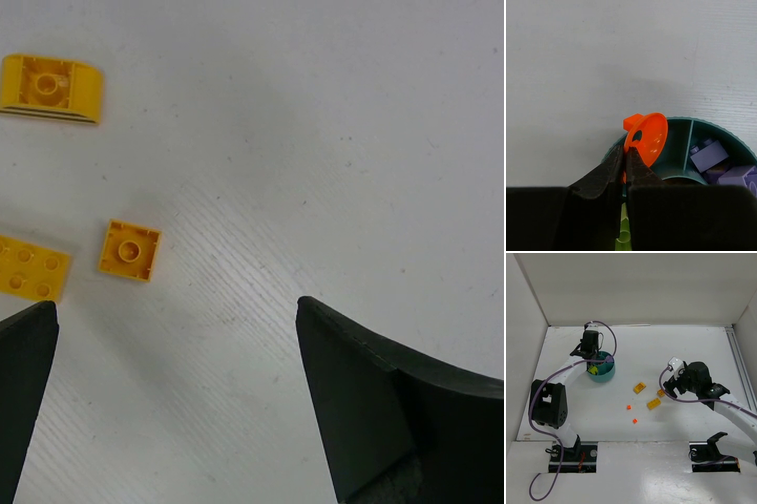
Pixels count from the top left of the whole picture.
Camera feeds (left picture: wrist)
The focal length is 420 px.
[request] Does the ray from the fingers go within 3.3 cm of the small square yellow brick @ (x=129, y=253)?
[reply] No
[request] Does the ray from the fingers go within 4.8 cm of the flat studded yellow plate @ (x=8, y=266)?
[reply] No
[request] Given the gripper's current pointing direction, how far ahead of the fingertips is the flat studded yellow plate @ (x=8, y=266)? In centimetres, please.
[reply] Approx. 6.9 cm.
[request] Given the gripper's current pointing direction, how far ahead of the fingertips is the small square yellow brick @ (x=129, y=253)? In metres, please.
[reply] Something like 0.082 m.
